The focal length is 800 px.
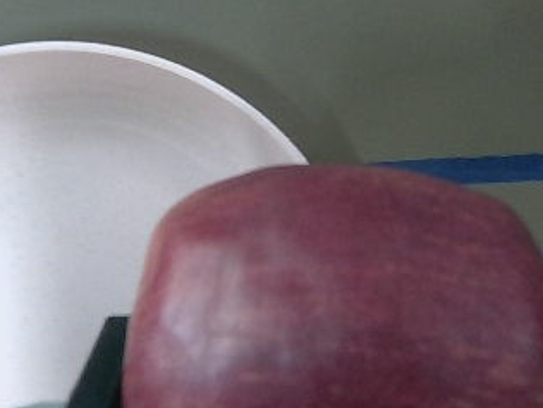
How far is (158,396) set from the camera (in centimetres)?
11.8

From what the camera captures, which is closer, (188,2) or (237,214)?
(237,214)

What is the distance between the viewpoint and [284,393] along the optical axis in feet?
0.369

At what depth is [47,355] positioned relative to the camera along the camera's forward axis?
11.45 inches

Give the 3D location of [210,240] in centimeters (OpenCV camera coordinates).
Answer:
(-1.0, 0.6, 12.6)

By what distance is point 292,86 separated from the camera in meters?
0.282

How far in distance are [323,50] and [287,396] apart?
7.37 inches

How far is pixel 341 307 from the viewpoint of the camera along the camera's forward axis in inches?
4.54

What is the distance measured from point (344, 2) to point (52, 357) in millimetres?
163

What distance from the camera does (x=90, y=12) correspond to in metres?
0.276

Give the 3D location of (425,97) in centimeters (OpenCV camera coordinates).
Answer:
(5.5, -3.8, 28.5)

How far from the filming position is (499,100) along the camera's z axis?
28.6 centimetres

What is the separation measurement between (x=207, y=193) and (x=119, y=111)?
141 millimetres

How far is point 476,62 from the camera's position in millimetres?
283

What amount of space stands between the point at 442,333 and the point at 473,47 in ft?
0.618

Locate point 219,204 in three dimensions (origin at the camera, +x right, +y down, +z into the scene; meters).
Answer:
(-0.009, 0.000, 0.133)

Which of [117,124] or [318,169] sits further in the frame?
[117,124]

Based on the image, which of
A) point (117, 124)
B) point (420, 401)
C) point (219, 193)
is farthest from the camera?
point (117, 124)

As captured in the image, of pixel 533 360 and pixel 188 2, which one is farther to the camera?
pixel 188 2

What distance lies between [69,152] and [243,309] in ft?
0.580

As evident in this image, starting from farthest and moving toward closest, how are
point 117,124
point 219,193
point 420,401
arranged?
point 117,124 → point 219,193 → point 420,401

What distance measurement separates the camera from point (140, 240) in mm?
285
